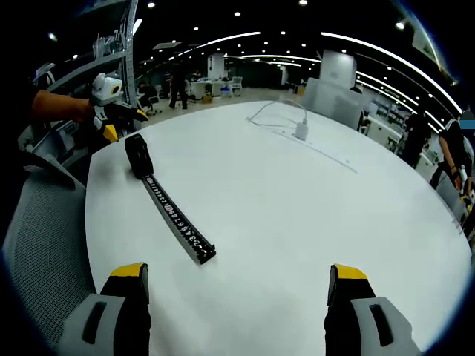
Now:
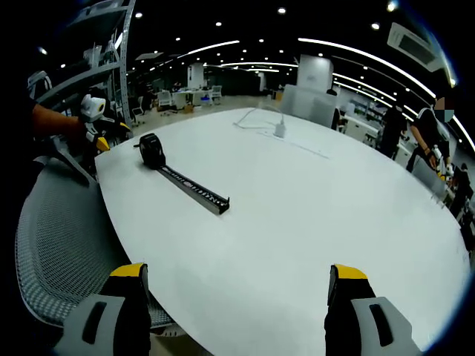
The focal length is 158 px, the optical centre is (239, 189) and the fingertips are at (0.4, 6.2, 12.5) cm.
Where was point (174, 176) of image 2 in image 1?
[155, 190]
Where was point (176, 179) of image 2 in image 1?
[156, 196]
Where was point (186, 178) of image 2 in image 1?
[168, 194]
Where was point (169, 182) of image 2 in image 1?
[149, 198]
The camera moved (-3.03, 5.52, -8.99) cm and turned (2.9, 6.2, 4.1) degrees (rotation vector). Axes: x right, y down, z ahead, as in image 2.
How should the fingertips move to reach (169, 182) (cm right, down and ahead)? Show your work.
In image 1: (149, 198)
Lens distortion: too large to triangulate
Depth by eye ≈ 31.9 cm
Right of the camera ≈ -15.1 cm
Down from the camera ≈ -1.4 cm
From the fingertips = (right, down, depth) - fingertips = (-15.1, -1.4, 31.9) - (0.4, 6.2, 12.5) = (-15.5, -7.6, 19.4) cm
Between the fingers? no
